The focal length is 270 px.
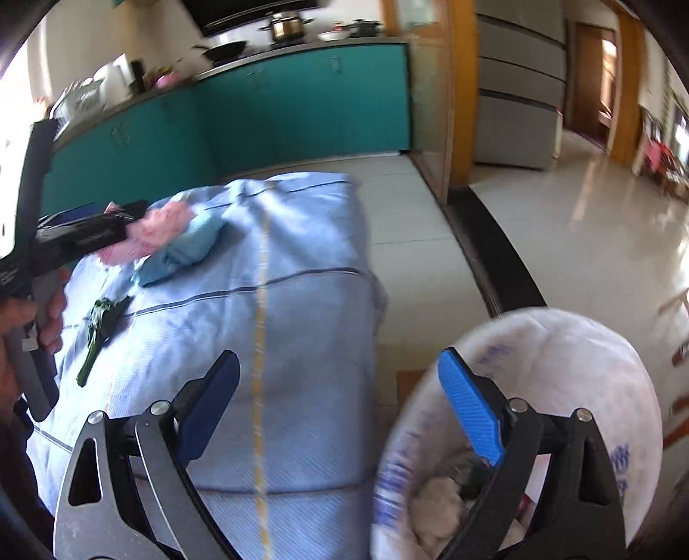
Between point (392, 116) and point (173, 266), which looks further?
point (392, 116)

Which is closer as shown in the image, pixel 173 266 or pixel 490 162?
pixel 173 266

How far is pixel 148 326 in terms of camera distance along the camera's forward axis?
0.207 meters

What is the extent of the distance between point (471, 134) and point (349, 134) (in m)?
0.752

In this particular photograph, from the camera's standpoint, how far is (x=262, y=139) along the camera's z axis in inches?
57.10

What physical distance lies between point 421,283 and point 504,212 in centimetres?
66.0

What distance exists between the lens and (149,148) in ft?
2.871

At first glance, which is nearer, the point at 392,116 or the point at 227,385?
the point at 227,385

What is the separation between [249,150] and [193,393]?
1752 millimetres

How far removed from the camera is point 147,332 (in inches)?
7.97

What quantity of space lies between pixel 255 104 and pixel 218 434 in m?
1.669

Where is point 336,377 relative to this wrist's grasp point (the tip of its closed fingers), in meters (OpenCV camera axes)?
(-0.004, 0.026, 0.033)

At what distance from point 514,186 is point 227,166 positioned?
1822 millimetres

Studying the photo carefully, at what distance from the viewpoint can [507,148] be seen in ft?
4.186

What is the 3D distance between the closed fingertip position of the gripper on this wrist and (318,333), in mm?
60

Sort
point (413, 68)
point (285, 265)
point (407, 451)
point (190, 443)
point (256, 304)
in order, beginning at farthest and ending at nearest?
1. point (413, 68)
2. point (285, 265)
3. point (256, 304)
4. point (407, 451)
5. point (190, 443)

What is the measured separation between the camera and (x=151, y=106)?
2.693 ft

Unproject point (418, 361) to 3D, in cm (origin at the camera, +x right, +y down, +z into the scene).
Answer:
(21.1, 22.3, 67.7)

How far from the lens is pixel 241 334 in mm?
193

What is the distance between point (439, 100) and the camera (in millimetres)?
885

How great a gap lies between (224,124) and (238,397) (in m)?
1.716

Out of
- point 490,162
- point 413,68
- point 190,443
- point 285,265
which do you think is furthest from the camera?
point 490,162

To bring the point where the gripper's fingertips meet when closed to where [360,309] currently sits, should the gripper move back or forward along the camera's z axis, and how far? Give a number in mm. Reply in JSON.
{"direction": "forward", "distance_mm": 79}

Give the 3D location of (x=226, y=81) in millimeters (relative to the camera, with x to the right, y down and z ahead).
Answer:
(-679, -1176, 1134)

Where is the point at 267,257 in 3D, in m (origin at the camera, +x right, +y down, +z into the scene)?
(-0.071, -0.021, 0.247)

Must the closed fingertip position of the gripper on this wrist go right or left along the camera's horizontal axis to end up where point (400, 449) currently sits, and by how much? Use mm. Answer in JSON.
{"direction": "right", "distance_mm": 35}

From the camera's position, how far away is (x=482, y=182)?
1276 millimetres
